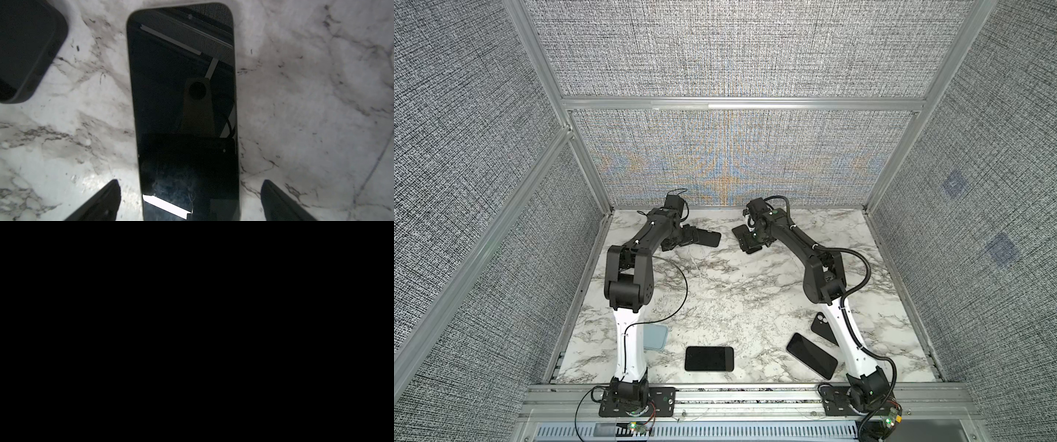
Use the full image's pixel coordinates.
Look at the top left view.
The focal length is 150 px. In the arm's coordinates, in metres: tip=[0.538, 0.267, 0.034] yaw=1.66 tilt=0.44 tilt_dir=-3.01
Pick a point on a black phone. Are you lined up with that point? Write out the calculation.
Black phone: pixel (182, 115)
Going straight down, the gripper lands at: (190, 183)
Gap right in the picture ~ -0.004 m
Gap up in the picture ~ 0.044 m
Picture right, in the arm's axes = (cos(yaw), sin(yaw)) = (cos(1.66), sin(1.66)) = (-0.089, 0.996)
Picture up, in the arm's axes = (-sin(yaw), cos(yaw)) = (-0.996, -0.089)
Move = gap right * picture right + gap up * picture up = -0.004 * (-0.089, 0.996) + 0.044 * (-0.996, -0.089) = (-0.043, -0.008) m
Goal = tip + move = (0.538, 0.267) + (-0.043, -0.008) = (0.495, 0.259) m
Length of the move = sqrt((-0.043)**2 + (-0.008)**2) = 0.044 m
Lined up (within 0.02 m)? 0.044 >= 0.02, so no
